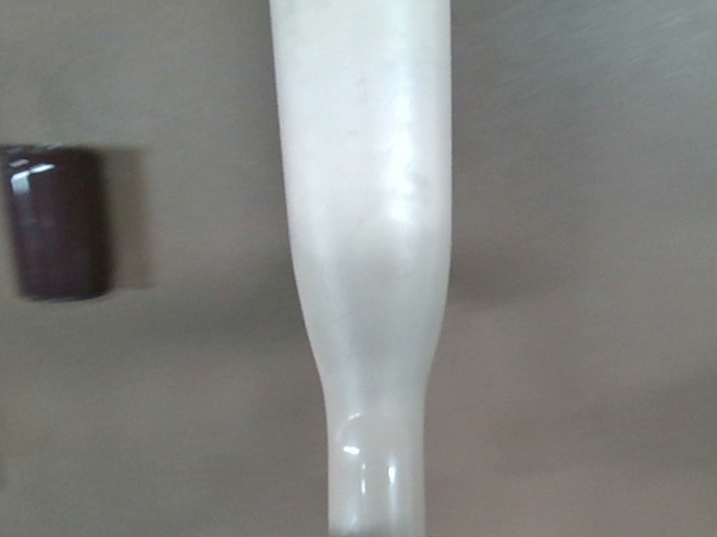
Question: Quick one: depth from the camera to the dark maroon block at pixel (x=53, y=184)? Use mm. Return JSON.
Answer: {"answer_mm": 198}

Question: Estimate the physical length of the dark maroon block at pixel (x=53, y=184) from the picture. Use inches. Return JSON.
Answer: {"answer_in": 2.0}

